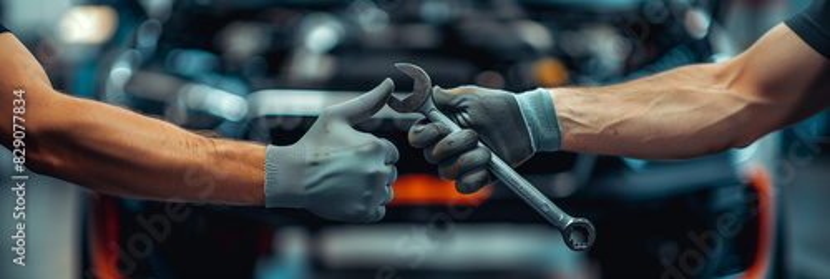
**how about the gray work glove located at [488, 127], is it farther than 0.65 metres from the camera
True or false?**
true

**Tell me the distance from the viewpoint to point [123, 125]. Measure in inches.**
about 47.9 inches

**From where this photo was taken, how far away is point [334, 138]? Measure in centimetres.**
about 119.1 centimetres

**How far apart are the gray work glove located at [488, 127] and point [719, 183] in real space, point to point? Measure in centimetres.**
about 24.5 centimetres

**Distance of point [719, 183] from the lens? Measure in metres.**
about 1.364 metres

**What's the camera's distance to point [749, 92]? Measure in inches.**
about 55.8 inches

